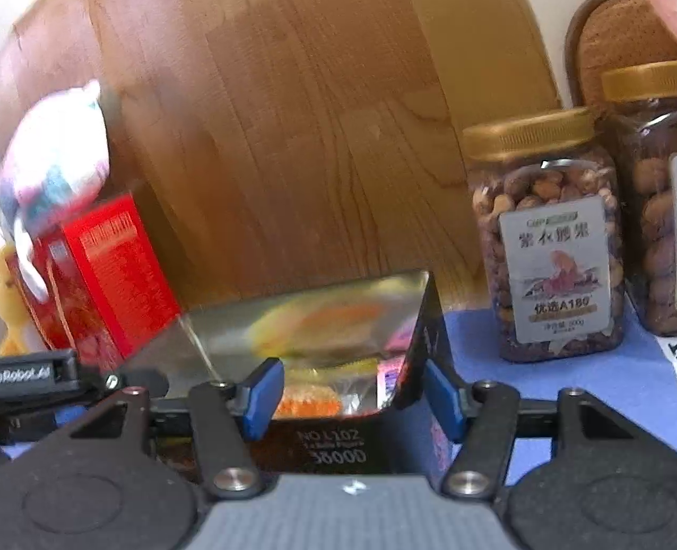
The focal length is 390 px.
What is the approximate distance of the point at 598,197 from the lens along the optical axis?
0.594ft

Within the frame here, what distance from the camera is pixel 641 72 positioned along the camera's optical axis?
153mm

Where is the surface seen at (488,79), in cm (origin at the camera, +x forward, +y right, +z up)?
(25.4, 11.2, 14.7)

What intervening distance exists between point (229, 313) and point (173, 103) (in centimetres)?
22.2

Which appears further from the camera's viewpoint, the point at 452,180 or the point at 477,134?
the point at 452,180

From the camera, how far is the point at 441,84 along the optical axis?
26.7 cm

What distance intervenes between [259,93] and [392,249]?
7.12 inches

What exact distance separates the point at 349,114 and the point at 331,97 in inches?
0.81

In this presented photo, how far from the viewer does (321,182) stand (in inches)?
13.24

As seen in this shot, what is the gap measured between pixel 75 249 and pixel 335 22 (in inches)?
11.72

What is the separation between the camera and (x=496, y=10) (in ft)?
0.739

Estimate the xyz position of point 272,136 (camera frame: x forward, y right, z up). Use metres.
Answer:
(0.327, -0.058, 0.121)

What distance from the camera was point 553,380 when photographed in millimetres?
205

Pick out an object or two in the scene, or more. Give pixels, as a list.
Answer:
- tin [308, 334]

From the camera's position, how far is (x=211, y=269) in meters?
0.422

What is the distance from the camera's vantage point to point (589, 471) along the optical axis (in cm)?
5.0

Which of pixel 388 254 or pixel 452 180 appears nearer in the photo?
pixel 452 180

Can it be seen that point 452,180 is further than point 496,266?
Yes
